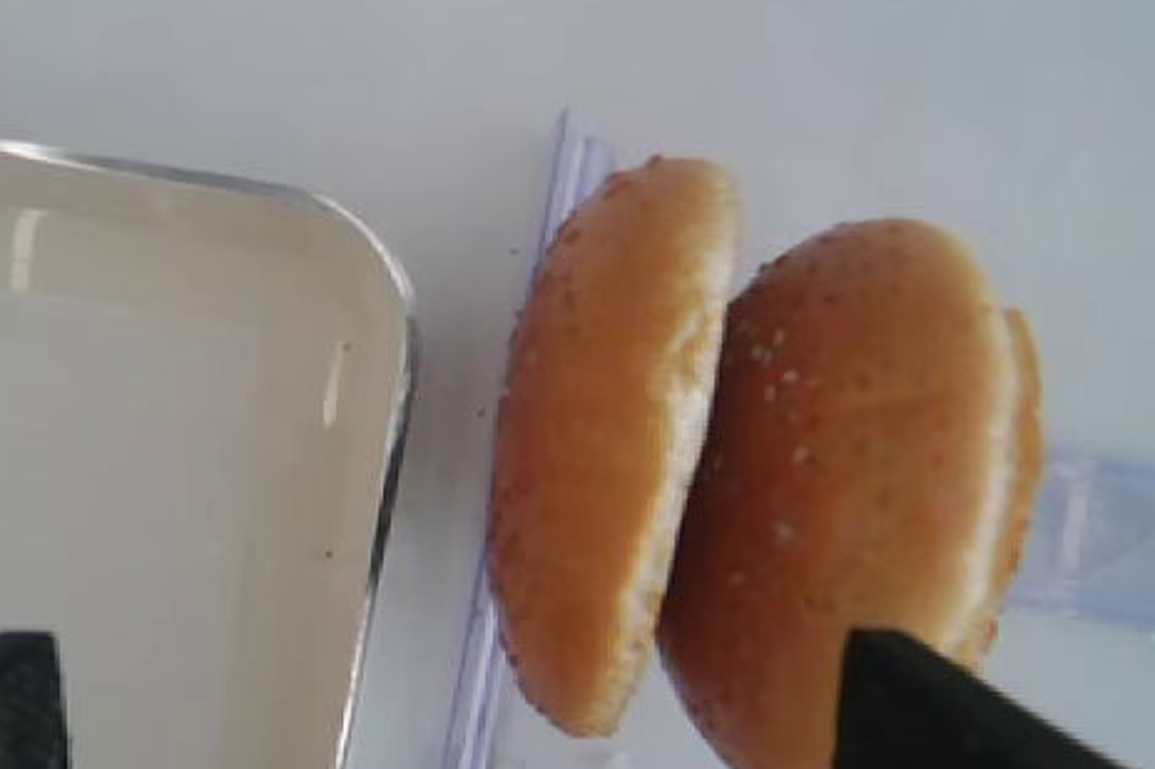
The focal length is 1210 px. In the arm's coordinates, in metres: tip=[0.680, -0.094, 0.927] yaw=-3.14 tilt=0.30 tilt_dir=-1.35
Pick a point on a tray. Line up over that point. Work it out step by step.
Tray: pixel (26, 401)
Where the gripper would land: (472, 586)
Gap right in the picture ≈ -0.095 m
Gap up in the picture ≈ 0.024 m
Picture right, in the arm's axes = (cos(yaw), sin(yaw)) = (cos(-3.14), sin(-3.14)) = (-1.000, -0.002)
Picture up, in the arm's axes = (-sin(yaw), cos(yaw)) = (0.002, -1.000)
Move = gap right · picture right + gap up · picture up = -0.095 · (-1.000, -0.002) + 0.024 · (0.002, -1.000) = (0.095, -0.024) m
Target = tip + move = (0.680, -0.094) + (0.095, -0.024) = (0.775, -0.118) m
Length of the move = √(0.095² + (-0.024)²) = 0.098 m
Lined up before moving (within 0.02 m)? 0.098 ≥ 0.02, so no
